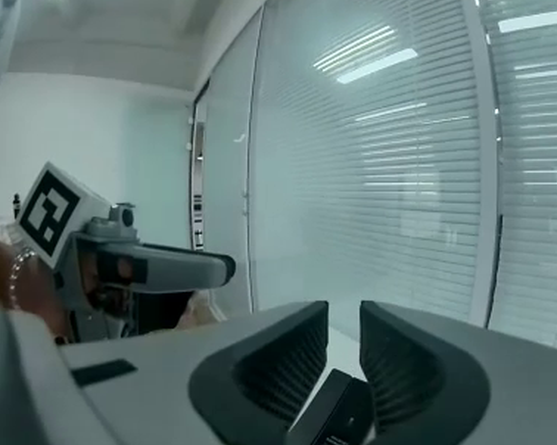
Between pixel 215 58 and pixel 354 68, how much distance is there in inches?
73.45

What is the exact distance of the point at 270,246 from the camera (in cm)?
106.7

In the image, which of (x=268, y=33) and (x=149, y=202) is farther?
(x=149, y=202)

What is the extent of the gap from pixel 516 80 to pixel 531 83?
3.1 centimetres

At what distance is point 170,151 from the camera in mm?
2797

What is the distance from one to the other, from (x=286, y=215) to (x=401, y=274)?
1.737ft

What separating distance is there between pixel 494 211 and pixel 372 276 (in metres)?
0.378

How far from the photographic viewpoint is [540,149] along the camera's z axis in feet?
0.657

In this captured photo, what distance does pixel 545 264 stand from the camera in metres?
0.213

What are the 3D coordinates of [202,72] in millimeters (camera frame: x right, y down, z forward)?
(-969, -1653, 2307)

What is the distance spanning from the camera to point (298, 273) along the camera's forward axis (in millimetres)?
896

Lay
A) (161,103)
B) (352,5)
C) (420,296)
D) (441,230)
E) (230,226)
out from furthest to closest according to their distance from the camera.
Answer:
(161,103) > (230,226) > (352,5) > (420,296) > (441,230)

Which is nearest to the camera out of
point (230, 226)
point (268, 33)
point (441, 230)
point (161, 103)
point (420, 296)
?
point (441, 230)

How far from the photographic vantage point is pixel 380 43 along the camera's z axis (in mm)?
466

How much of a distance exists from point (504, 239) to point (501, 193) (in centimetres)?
9.3

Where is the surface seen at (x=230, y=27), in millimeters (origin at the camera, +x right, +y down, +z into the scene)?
(-523, -1597, 1541)

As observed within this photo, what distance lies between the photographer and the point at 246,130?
119.5cm

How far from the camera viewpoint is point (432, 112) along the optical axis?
38.1cm

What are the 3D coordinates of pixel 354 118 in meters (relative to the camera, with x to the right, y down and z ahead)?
(0.211, -0.308, 0.583)

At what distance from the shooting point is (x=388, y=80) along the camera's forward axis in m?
0.467

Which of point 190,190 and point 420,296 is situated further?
point 190,190

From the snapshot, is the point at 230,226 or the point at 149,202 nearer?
the point at 230,226

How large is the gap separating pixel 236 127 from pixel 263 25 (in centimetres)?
63.6
